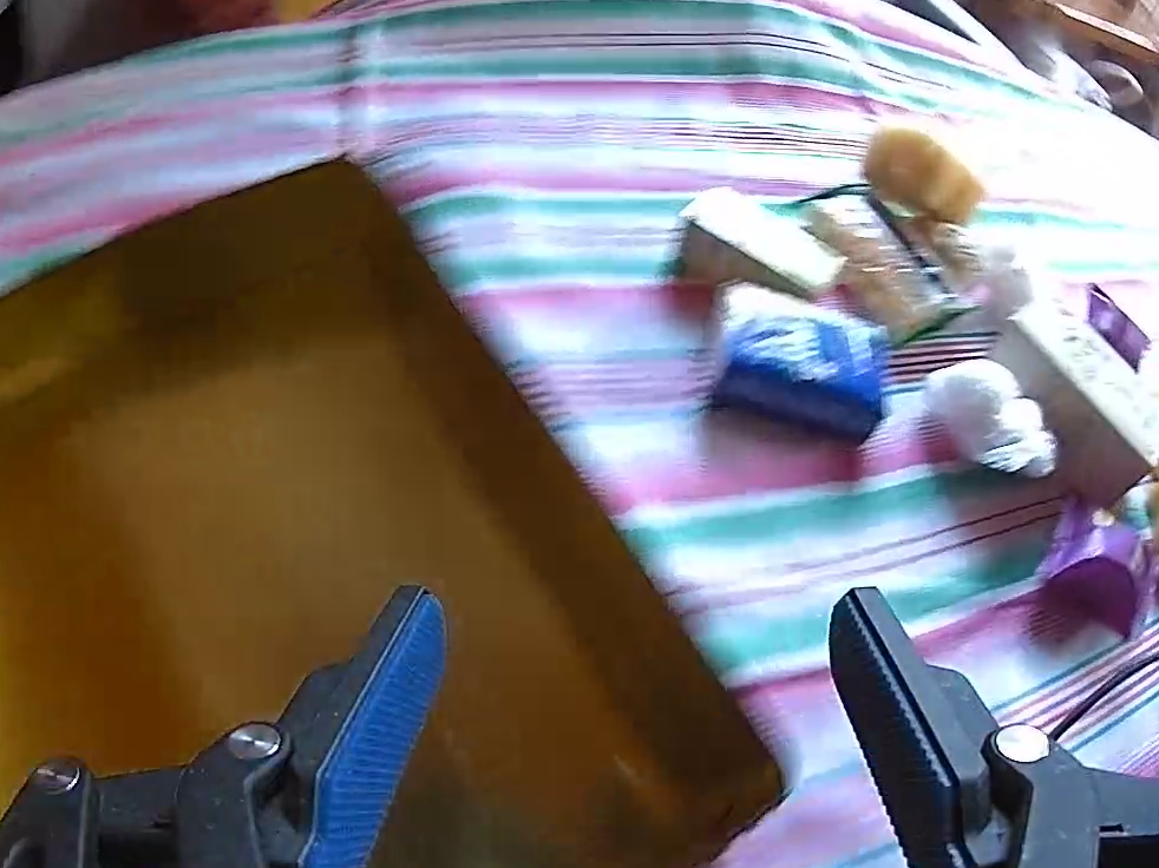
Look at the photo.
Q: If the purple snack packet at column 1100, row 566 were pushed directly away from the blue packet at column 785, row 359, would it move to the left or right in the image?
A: right
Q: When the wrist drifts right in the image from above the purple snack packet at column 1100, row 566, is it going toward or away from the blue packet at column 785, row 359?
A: away from
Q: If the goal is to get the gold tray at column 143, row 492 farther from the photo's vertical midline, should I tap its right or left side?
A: right
